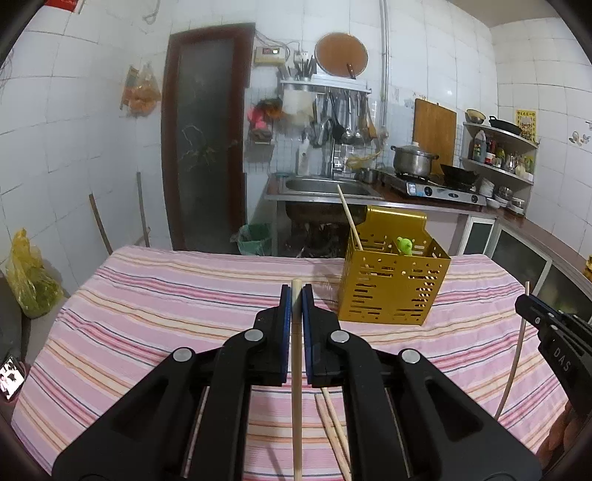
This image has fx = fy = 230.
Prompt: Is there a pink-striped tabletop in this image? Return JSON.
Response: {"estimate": true}

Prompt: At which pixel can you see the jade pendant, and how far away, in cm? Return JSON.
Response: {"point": null, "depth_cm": null}

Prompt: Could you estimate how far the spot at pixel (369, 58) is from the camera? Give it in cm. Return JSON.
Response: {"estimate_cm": 120.0}

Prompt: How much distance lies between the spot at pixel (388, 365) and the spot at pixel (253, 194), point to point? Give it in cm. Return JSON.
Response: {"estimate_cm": 159.2}

